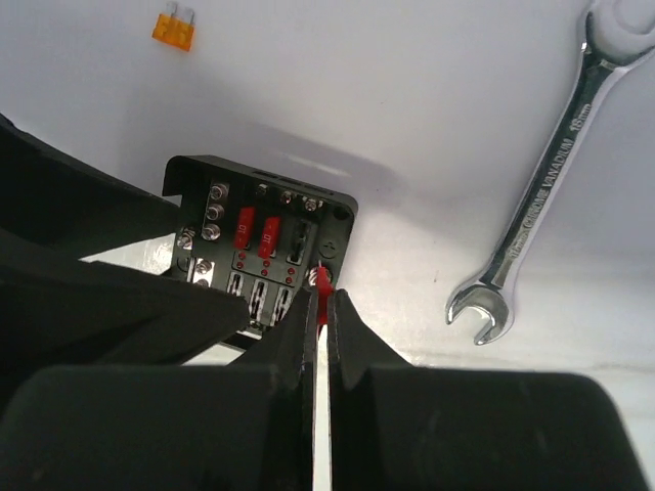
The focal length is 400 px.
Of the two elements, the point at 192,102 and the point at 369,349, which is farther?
the point at 192,102

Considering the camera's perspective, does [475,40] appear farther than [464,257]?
No

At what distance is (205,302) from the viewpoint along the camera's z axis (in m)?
0.134

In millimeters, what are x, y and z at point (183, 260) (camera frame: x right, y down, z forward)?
(-71, 6, 195)

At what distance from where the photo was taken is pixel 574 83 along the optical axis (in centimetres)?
17.7

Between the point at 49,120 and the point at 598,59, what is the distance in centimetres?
27.1

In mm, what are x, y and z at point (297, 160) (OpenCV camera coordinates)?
(-17, -44, 202)

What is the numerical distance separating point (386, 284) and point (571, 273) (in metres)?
0.091

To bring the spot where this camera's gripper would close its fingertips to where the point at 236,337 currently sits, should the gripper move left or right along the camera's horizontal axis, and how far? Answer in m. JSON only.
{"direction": "left", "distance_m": 0.041}

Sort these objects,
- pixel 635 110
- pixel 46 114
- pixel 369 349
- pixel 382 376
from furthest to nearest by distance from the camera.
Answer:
pixel 46 114
pixel 635 110
pixel 369 349
pixel 382 376

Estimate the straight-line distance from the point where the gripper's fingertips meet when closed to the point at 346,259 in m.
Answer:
0.065

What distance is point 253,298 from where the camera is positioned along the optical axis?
0.639 ft

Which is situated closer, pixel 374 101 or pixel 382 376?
pixel 382 376

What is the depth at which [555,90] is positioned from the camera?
17.9cm

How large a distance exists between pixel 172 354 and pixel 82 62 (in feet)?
0.546

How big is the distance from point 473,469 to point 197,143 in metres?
0.207

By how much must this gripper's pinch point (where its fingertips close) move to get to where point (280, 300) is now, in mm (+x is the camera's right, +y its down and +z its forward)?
(-18, 7, 45)

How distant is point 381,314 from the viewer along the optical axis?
0.215 m

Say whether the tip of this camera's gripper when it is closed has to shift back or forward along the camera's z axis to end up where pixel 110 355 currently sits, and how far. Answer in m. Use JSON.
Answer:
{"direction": "back", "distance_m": 0.031}

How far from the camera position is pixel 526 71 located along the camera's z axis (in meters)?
0.178

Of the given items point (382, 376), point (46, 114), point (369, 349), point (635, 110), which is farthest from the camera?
point (46, 114)

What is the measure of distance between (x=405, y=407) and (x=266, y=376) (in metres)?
0.015

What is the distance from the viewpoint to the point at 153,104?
205 millimetres

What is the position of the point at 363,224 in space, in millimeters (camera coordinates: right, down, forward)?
(17, -12, 205)

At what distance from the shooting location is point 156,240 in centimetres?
22.3

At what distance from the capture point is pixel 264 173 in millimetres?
193

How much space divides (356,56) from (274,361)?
0.156m
